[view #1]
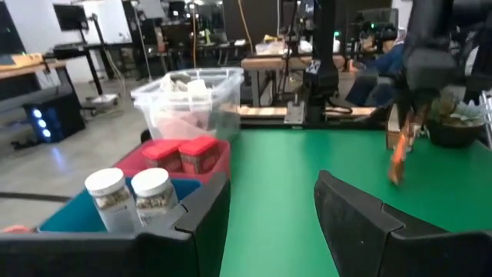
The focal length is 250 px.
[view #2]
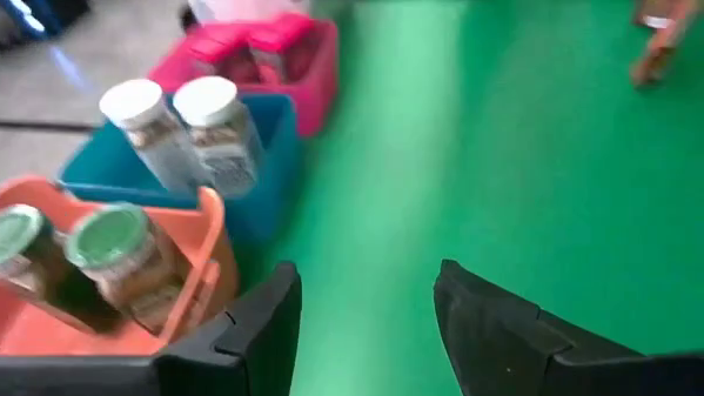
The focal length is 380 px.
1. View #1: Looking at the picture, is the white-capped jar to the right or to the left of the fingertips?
Left
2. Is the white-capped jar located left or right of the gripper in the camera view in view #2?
Left
